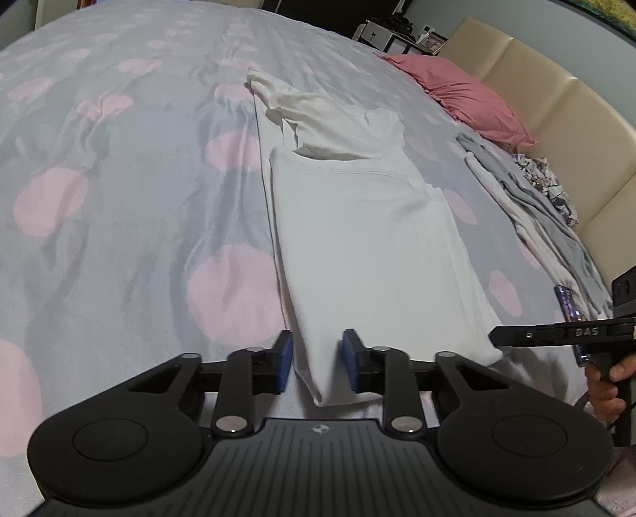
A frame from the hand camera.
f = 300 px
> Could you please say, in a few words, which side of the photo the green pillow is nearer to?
The right, but the pillow is reddish-pink.
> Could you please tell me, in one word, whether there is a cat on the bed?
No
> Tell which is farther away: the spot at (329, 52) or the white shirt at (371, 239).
the spot at (329, 52)
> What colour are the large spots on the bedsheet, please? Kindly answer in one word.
Pink
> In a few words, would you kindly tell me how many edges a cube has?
A cube has twelve edges.
